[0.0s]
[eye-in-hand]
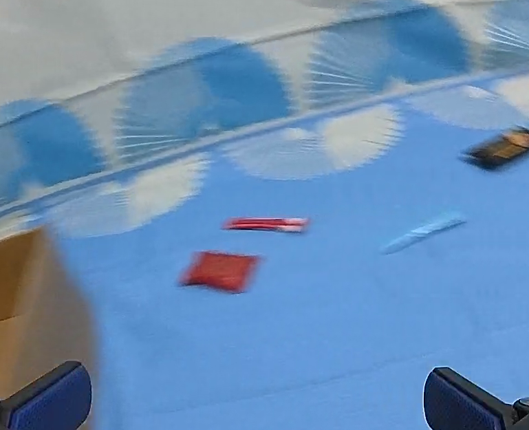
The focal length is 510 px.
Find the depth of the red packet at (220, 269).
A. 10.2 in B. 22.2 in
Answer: B
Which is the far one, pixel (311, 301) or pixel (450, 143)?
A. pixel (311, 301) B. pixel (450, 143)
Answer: B
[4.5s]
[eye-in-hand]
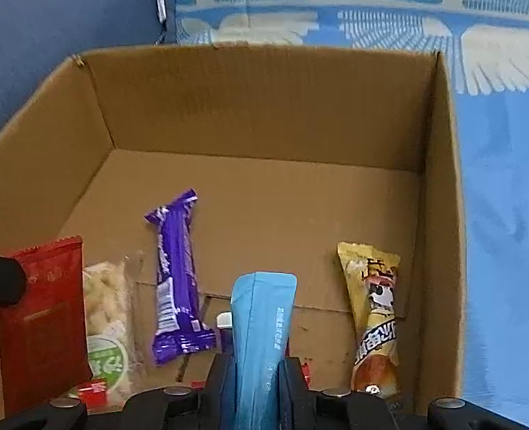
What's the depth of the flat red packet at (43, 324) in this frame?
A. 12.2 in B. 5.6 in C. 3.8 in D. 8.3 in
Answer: D
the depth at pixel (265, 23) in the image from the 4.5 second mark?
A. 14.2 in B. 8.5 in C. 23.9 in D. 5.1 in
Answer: C
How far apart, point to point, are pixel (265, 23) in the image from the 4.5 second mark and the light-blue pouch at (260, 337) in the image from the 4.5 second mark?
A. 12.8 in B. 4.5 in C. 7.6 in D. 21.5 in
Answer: D
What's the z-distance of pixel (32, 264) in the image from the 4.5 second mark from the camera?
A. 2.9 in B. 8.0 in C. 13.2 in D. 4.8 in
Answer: B
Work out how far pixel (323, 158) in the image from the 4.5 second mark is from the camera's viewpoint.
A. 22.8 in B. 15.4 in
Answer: B
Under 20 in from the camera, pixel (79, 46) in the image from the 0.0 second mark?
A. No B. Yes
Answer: A
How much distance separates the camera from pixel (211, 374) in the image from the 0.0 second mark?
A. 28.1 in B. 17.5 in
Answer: B
